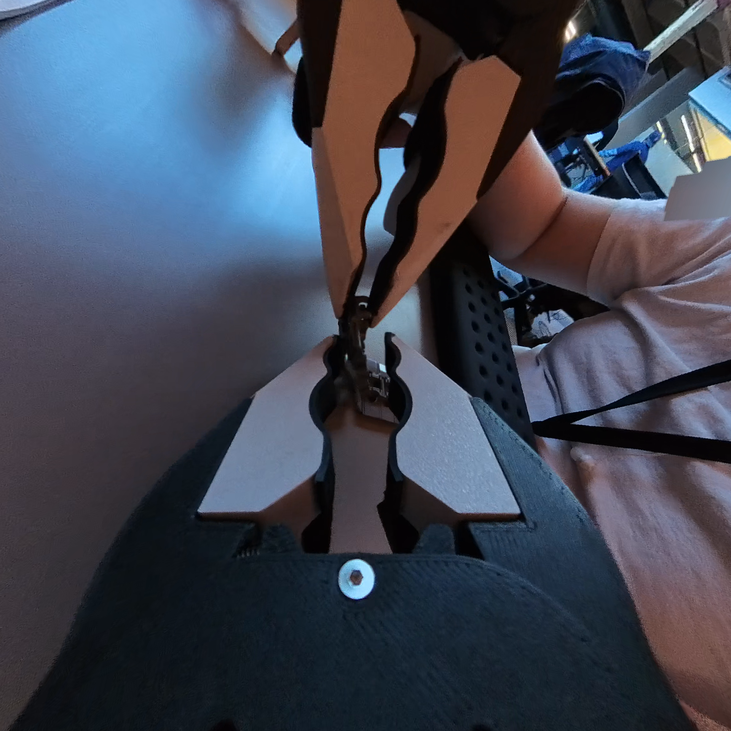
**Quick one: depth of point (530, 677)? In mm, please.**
The range from the camera to point (530, 677) is 40 millimetres.

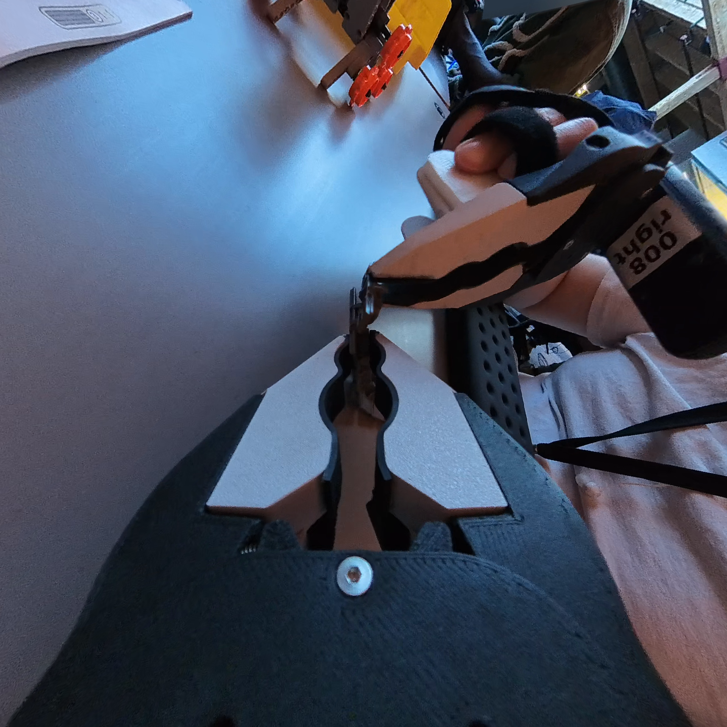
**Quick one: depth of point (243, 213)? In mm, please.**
The range from the camera to point (243, 213) is 172 millimetres.

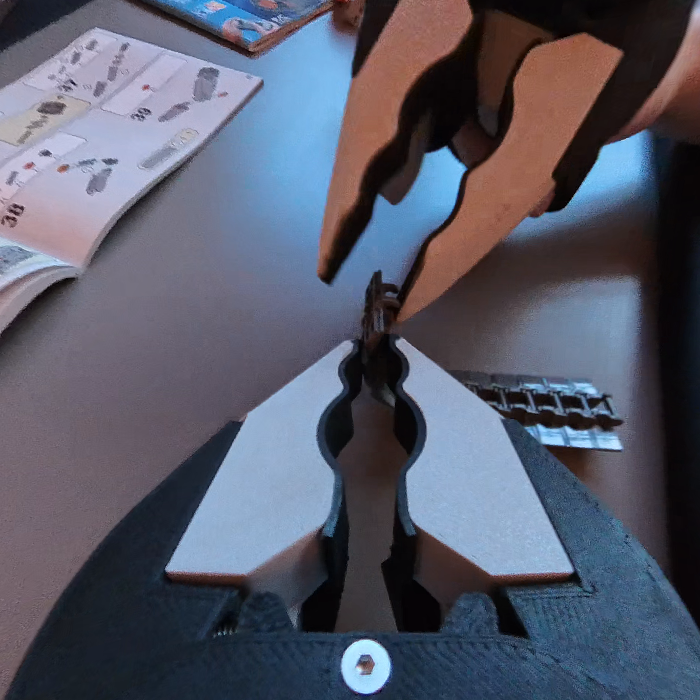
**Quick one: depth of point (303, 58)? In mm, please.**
The range from the camera to point (303, 58) is 316 millimetres.

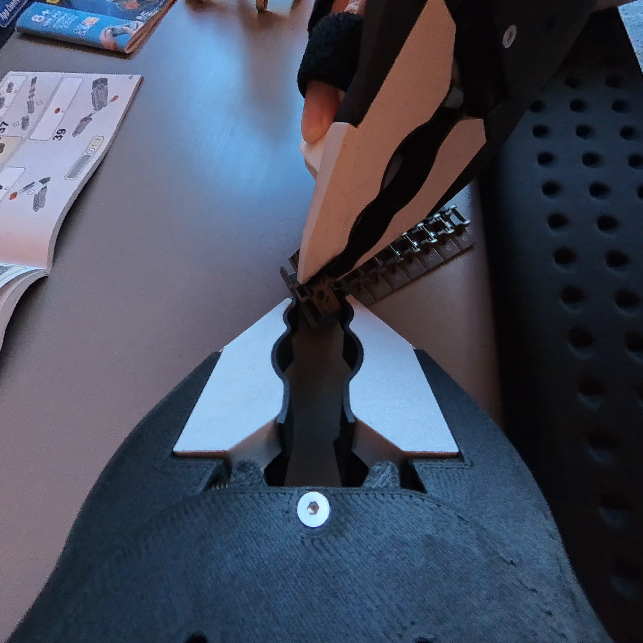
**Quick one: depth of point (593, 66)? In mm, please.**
The range from the camera to point (593, 66) is 172 millimetres.

